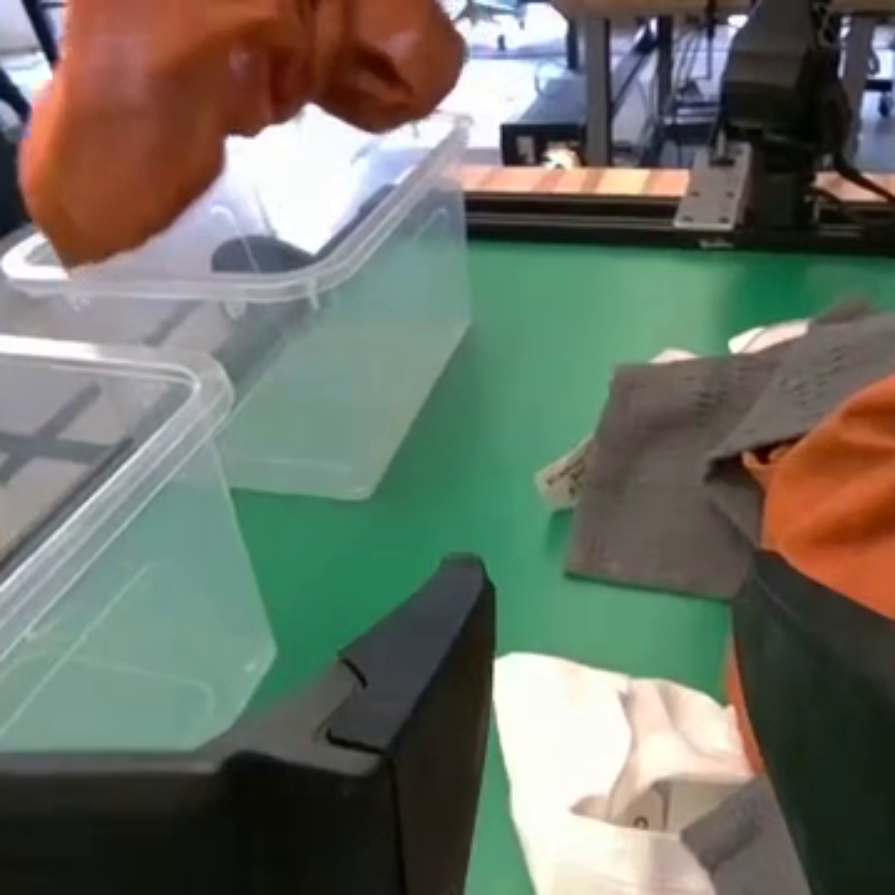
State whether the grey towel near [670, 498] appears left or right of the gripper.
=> right
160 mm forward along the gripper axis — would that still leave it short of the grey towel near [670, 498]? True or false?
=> true
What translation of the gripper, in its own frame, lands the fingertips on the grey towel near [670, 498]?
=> right by 57 mm / down by 106 mm / forward by 284 mm
